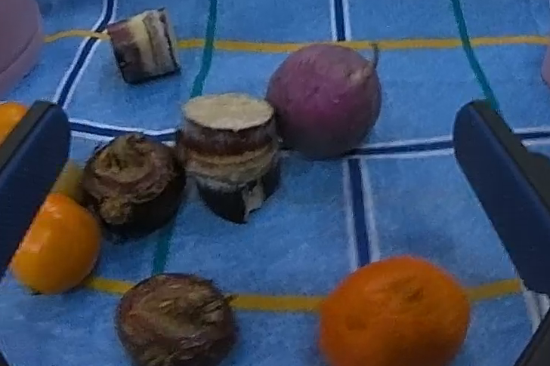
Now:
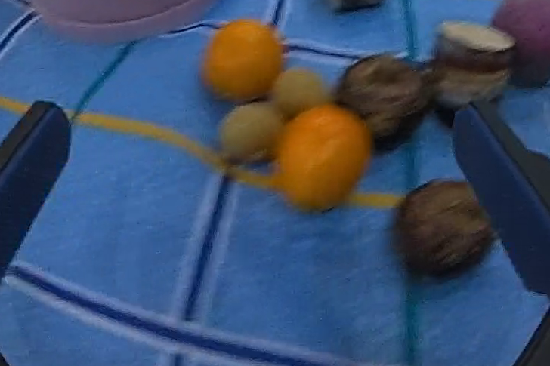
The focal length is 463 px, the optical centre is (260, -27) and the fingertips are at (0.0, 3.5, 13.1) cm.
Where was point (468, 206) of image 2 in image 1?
[181, 307]
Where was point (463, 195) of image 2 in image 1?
[183, 293]
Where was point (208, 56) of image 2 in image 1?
out of view
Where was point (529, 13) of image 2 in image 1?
[298, 77]
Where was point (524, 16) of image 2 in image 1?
[292, 81]
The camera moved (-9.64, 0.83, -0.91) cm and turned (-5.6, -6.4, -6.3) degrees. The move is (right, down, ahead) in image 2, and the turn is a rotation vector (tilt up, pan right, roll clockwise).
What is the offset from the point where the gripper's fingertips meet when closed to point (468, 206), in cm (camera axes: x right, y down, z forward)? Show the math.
Same point in image 1: (181, 307)
Lens distortion: too large to triangulate
Depth ≈ 13.8 cm
Right of the camera ≈ 7.4 cm
Down from the camera ≈ 8.3 cm
Offset = (right, down, depth) − fingertips = (7.4, 8.3, 13.8) − (0.0, 3.5, 13.1) = (7.4, 4.8, 0.7) cm
Between the fingers? no
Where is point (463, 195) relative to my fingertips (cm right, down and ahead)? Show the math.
Same point in image 1: (183, 293)
Lens distortion: too large to triangulate
Depth ≈ 14.2 cm
Right of the camera ≈ 7.3 cm
Down from the camera ≈ 8.0 cm
Offset = (right, down, depth) − fingertips = (7.3, 8.0, 14.2) − (0.0, 3.5, 13.1) = (7.3, 4.5, 1.1) cm
Between the fingers? no
